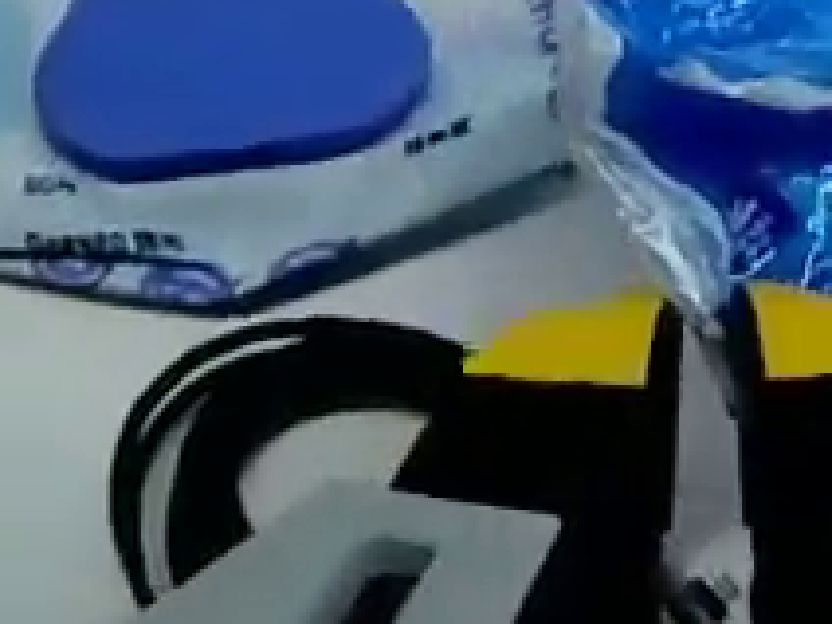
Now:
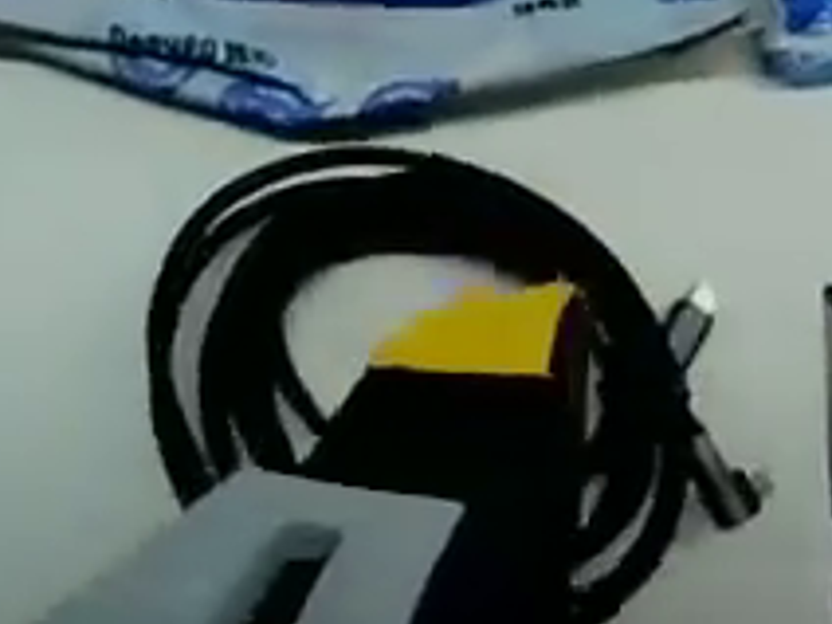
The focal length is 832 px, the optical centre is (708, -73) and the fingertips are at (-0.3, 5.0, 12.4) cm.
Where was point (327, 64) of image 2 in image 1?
[233, 238]
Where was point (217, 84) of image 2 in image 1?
[135, 274]
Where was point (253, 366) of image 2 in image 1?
[214, 536]
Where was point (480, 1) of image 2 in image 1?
[372, 145]
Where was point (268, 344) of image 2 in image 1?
[228, 515]
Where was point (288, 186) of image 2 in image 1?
[215, 366]
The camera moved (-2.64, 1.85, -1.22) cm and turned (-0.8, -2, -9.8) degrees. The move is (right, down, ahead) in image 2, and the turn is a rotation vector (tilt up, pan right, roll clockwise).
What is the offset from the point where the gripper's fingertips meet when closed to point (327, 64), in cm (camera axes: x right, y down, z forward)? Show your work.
Same point in image 1: (233, 238)
Lens distortion: too large to triangulate
Depth by eye ≈ 17.8 cm
Right of the camera ≈ -8.9 cm
Down from the camera ≈ 3.2 cm
From the fingertips = (right, down, depth) - fingertips = (-8.9, 3.2, 17.8) - (-0.3, 5.0, 12.4) = (-8.6, -1.8, 5.4) cm
Between the fingers? no
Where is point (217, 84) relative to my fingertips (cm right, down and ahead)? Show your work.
Same point in image 1: (135, 274)
Lens distortion: too large to triangulate
Depth by eye ≈ 16.3 cm
Right of the camera ≈ -11.2 cm
Down from the camera ≈ 3.6 cm
From the fingertips = (right, down, depth) - fingertips = (-11.2, 3.6, 16.3) - (-0.3, 5.0, 12.4) = (-10.9, -1.4, 3.9) cm
Between the fingers? no
